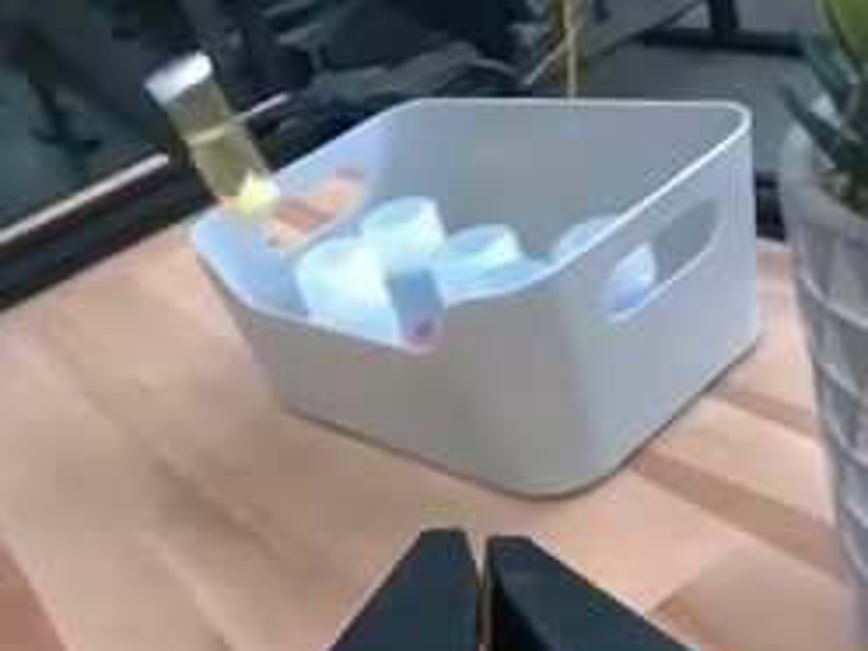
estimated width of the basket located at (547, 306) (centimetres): 20.2
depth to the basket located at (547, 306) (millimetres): 341
